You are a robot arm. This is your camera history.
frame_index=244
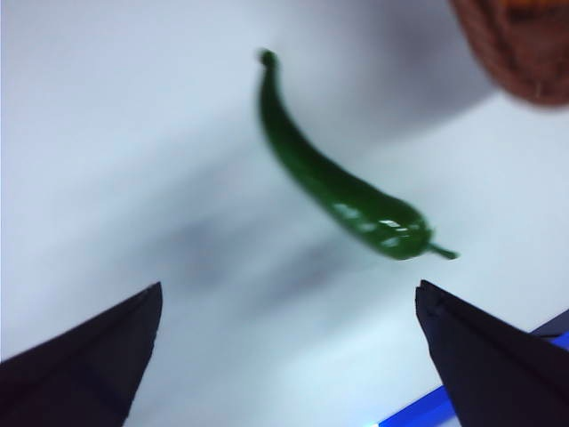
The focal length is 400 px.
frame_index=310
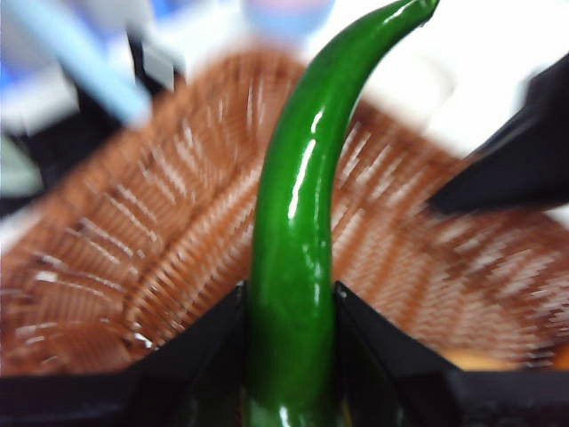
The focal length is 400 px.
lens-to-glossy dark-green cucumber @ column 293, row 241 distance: 11 centimetres.
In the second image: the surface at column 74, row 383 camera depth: 6 centimetres.
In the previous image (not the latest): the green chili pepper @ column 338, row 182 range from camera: 22 centimetres.
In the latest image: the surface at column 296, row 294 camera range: 11 centimetres.
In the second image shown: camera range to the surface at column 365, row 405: 10 centimetres.
